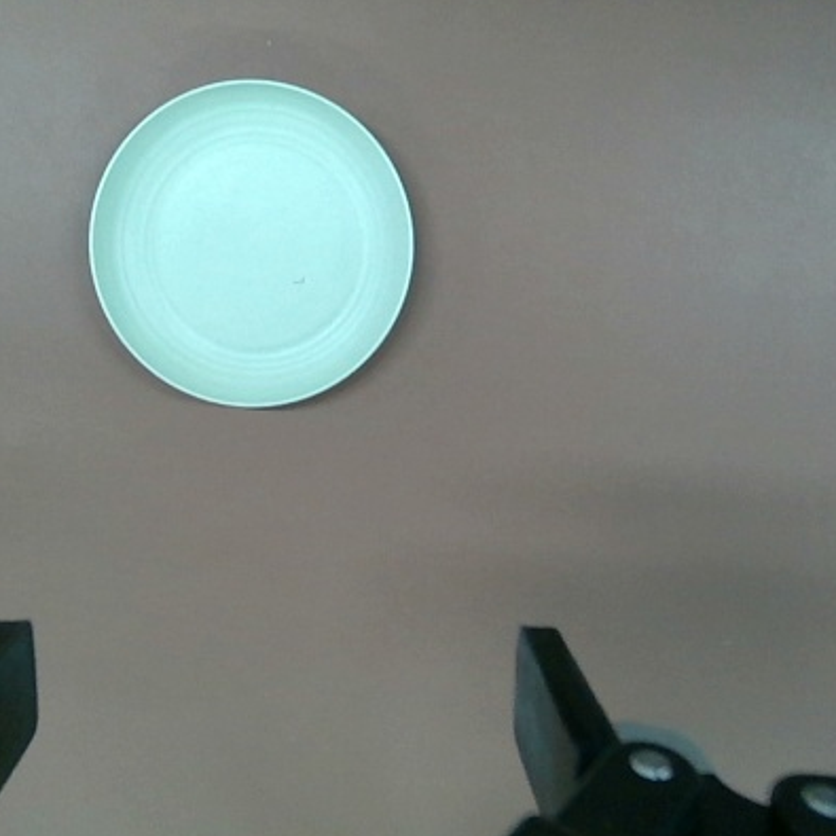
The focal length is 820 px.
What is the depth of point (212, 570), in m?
0.626
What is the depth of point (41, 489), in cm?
62.4
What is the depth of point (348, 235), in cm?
58.7
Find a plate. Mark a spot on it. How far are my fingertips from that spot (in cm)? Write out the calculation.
Where the fingertips would meet: pixel (283, 644), depth ≈ 16.4 cm
Plate: pixel (250, 235), depth ≈ 59.0 cm
Ahead = object depth − fingertip depth = 59.0 − 16.4 = 42.6 cm
Right of the fingertips ≈ -5.2 cm
Down from the fingertips ≈ -13.9 cm
Straight-line distance = √(ahead² + right² + down²) = √(42.6² + (-5.2)² + (-13.9)²) = 45.1 cm
